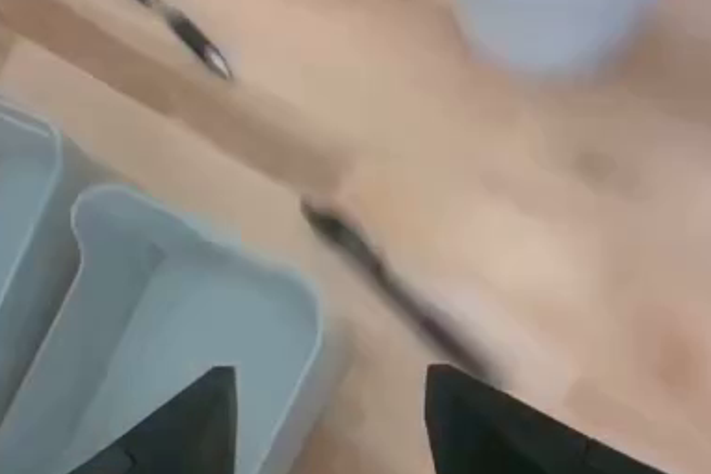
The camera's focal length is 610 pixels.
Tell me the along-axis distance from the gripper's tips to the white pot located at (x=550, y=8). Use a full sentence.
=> The forward offset of the white pot from the gripper's fingertips along the gripper's pointing direction is 18 centimetres.
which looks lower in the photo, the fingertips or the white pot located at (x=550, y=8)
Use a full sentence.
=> In the photo, the fingertips appear lower than the white pot located at (x=550, y=8).
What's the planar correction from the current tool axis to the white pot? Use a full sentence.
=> The lateral and vertical move bringing the gripper in line with the white pot is 11 centimetres right and 8 centimetres up.
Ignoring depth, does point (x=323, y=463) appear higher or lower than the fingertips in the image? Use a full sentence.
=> Point (x=323, y=463) is lower in the image.
